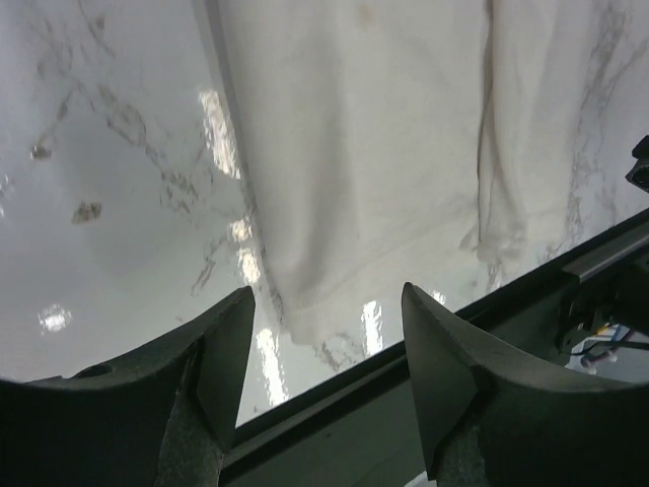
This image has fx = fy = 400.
Q: What's the z-distance of pixel (x=2, y=336) from the camera in centimeters? Just the number.
A: 14.7
Q: Which object lies further away from the lens, pixel (x=363, y=349) or pixel (x=49, y=84)?
A: pixel (x=363, y=349)
Q: What's the distance from my viewpoint to pixel (x=274, y=66) in centimeters? Just the number.
A: 16.6
Q: Does pixel (x=435, y=191) or pixel (x=400, y=55) sit farther from the camera?
A: pixel (x=435, y=191)
